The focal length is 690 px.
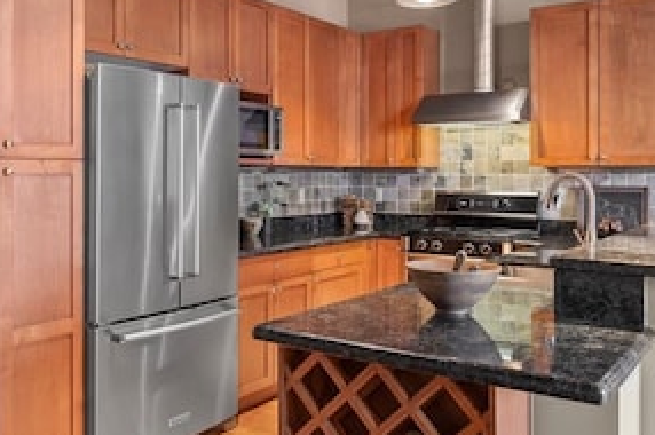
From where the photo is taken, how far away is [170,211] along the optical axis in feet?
10.2

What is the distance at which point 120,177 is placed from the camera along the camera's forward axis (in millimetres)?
2891

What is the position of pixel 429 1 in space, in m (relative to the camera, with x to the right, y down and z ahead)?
(0.54, -1.19, 3.77)

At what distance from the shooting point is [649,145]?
428cm

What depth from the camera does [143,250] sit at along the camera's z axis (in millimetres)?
3017

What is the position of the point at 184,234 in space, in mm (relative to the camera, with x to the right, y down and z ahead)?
(-673, 76, 3188)

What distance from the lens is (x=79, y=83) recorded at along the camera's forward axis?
2.78m

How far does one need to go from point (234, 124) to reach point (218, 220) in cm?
52

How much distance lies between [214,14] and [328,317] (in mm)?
2655

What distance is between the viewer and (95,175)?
2.81 m

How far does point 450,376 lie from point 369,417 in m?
0.26

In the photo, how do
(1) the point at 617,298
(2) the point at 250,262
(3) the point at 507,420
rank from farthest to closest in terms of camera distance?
(2) the point at 250,262
(1) the point at 617,298
(3) the point at 507,420

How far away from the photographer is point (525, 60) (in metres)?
4.93

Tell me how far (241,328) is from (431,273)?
220 cm

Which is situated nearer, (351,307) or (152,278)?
(351,307)

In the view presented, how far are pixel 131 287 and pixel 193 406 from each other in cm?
70

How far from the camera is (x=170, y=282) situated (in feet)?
10.3

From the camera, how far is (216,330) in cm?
340

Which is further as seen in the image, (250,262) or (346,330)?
(250,262)

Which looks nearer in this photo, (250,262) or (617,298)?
(617,298)

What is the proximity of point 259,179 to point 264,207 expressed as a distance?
0.20 meters

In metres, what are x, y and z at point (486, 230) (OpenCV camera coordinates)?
(1.09, 0.08, 4.95)

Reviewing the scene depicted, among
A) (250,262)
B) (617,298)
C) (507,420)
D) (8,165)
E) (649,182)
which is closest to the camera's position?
(507,420)
